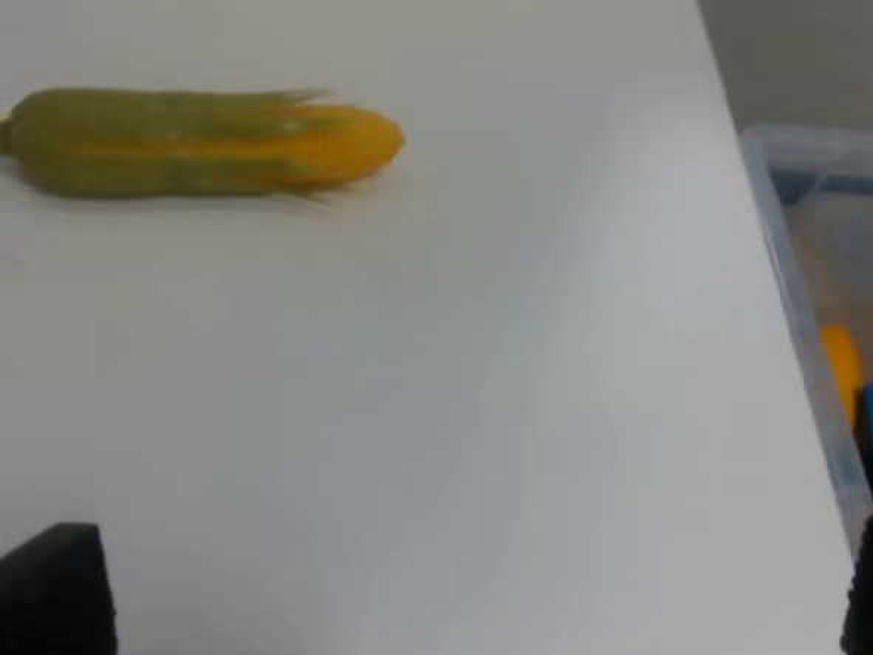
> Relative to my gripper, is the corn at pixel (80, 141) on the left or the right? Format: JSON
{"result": "left"}
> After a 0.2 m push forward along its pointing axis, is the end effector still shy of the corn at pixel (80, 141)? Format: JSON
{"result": true}
